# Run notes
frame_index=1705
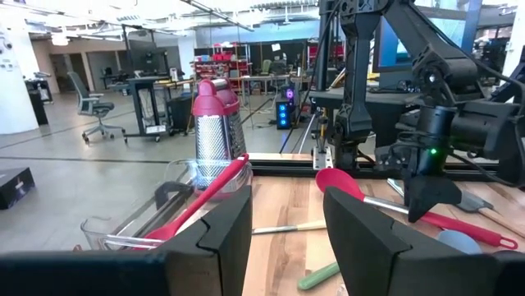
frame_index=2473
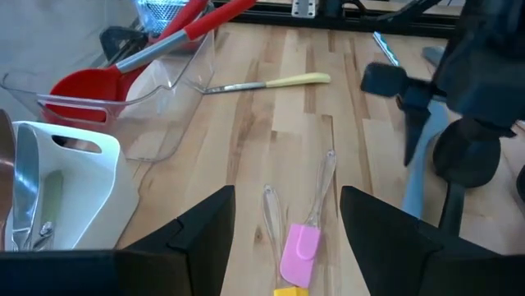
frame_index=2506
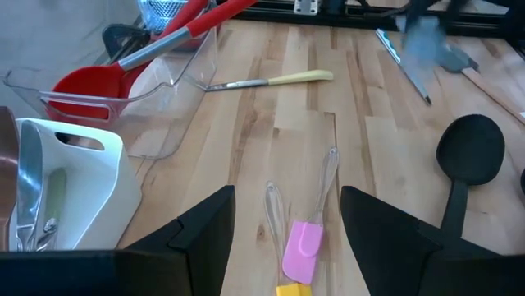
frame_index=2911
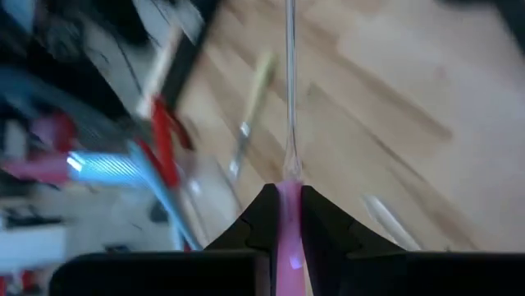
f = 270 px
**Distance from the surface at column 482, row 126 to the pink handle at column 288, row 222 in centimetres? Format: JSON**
{"answer_cm": 19}

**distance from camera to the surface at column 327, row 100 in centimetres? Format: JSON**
{"answer_cm": 31}

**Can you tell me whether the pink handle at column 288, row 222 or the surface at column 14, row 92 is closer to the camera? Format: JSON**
{"answer": "pink handle at column 288, row 222"}

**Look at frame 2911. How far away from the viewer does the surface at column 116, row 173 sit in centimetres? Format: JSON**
{"answer_cm": 43}

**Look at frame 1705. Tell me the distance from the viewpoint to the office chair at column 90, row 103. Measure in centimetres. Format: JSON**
{"answer_cm": 401}

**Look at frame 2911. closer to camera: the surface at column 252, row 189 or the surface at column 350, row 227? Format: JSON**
{"answer": "surface at column 350, row 227"}

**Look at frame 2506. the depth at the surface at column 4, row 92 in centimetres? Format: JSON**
{"answer_cm": 29}

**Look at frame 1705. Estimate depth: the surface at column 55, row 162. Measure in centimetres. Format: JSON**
{"answer_cm": 336}

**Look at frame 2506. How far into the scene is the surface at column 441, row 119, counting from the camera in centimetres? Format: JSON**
{"answer_cm": 39}

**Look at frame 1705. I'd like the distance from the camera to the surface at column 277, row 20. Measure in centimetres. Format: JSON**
{"answer_cm": 516}

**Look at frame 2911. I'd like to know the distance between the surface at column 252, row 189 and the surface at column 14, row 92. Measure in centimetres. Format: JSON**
{"answer_cm": 28}

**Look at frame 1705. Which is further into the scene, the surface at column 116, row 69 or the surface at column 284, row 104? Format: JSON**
{"answer": "surface at column 116, row 69"}

